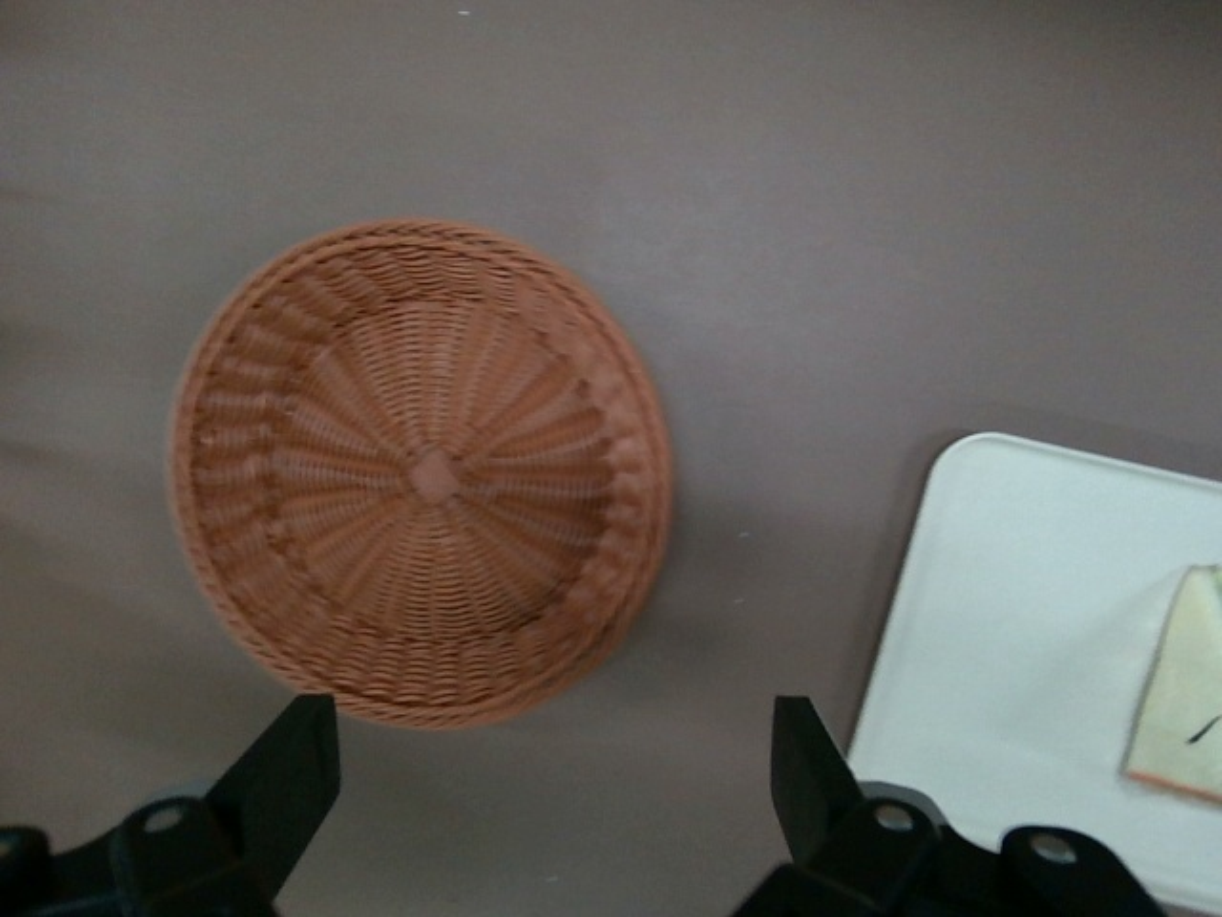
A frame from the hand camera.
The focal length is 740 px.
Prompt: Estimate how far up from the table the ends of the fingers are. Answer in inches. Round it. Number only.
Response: 12

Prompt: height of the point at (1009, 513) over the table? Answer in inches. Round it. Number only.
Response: 0

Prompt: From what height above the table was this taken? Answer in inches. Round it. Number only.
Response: 18

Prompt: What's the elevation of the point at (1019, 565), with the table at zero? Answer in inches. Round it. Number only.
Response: 0

